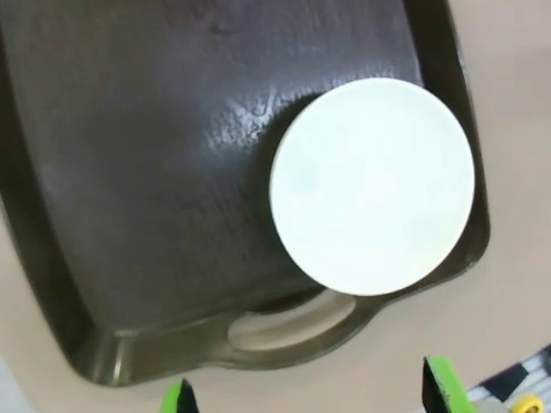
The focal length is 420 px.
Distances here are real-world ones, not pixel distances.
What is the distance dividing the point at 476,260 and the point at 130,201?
0.756 feet

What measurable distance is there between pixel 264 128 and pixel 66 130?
0.384ft

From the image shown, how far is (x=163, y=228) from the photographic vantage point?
246 millimetres

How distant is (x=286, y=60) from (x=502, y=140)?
17.8cm

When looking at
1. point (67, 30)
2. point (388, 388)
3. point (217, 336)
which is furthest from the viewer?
point (388, 388)

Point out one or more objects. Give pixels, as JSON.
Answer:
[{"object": "bowl", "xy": [373, 183]}]

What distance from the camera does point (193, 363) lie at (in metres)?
0.242

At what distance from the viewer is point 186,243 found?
252 millimetres

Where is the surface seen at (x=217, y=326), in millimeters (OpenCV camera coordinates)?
(-37, 77, 259)

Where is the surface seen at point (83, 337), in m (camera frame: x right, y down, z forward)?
(-0.124, 0.083, 0.242)

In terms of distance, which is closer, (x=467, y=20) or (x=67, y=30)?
(x=67, y=30)

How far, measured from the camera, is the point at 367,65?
258 mm

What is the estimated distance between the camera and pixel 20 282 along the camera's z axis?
0.230 m

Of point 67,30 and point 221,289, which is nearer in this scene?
point 67,30

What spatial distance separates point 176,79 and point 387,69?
0.135m

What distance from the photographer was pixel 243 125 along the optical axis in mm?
245

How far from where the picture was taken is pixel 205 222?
9.92 inches

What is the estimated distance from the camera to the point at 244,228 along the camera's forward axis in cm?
25.8
